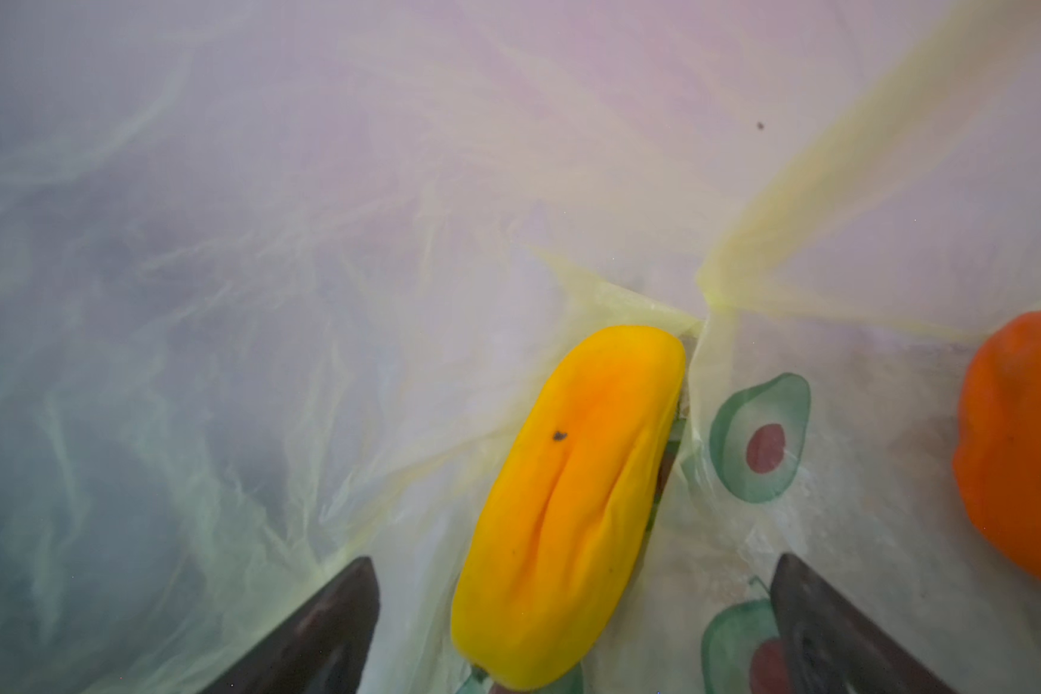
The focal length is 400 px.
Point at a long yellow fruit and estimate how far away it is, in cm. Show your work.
Location: (571, 496)
Endpoints: (498, 475), (646, 532)
Size in the image = sqrt((646 - 498)**2 + (532 - 475)**2) = 159 px
Actual size ~ 5.3 cm
Distance = focal length * actual size / size in the image = 400 * 5.3 / 159 = 13.3 cm
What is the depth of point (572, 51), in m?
0.33
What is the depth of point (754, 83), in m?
0.31
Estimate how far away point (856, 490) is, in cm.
14.1
